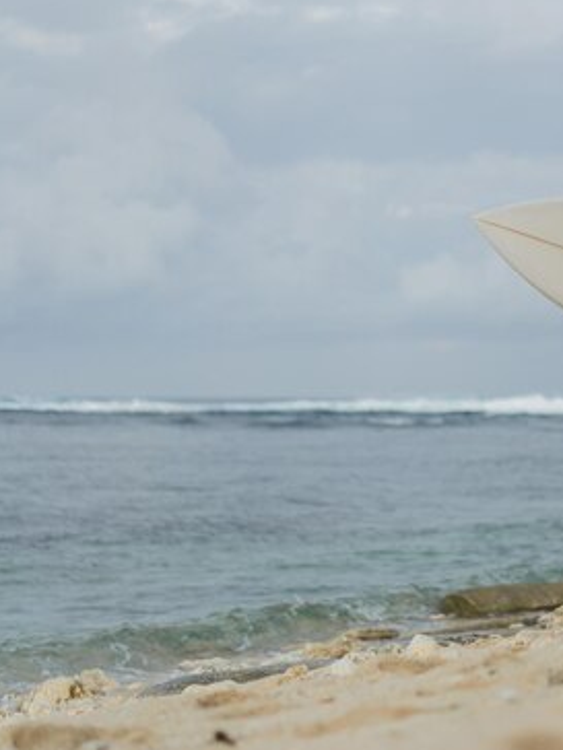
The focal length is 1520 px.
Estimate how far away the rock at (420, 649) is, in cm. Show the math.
Edge pixels: (404, 648), (442, 648)
Actual span ≈ 11.6 cm
Apparent span = 442 - 404 = 38 px
Depth = focal length * actual span / apparent span = 1520 * 11.6 / 38 = 464.0 cm
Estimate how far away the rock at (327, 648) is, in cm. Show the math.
Edge pixels: (302, 654), (354, 644)
Actual span ≈ 23.6 cm
Apparent span = sqrt((354 - 302)^2 + (654 - 644)^2) = 53 px
Depth = focal length * actual span / apparent span = 1520 * 23.6 / 53 = 676.8 cm
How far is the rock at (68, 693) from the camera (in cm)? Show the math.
Edge pixels: (17, 707), (115, 681)
Actual span ≈ 39.0 cm
Apparent span = sqrt((115 - 17)^2 + (707 - 681)^2) = 101 px
Depth = focal length * actual span / apparent span = 1520 * 39.0 / 101 = 586.9 cm
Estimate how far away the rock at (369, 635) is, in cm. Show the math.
Edge pixels: (346, 635), (399, 634)
Actual span ≈ 26.3 cm
Apparent span = sqrt((399 - 346)^2 + (635 - 634)^2) = 53 px
Depth = focal length * actual span / apparent span = 1520 * 26.3 / 53 = 754.3 cm
